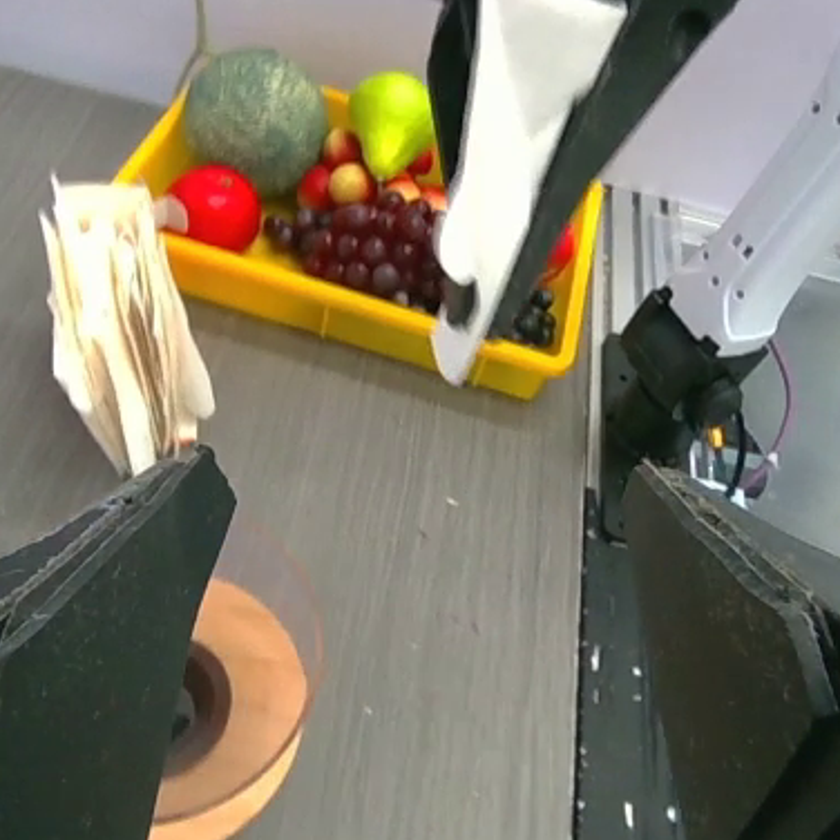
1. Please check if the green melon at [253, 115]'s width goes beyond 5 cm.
Yes
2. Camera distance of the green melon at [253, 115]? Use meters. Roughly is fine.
0.68 m from the camera.
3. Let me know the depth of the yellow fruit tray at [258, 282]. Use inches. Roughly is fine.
Depth: 26 in.
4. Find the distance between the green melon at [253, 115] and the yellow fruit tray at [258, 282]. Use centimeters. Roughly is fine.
Straight line: 14 cm.
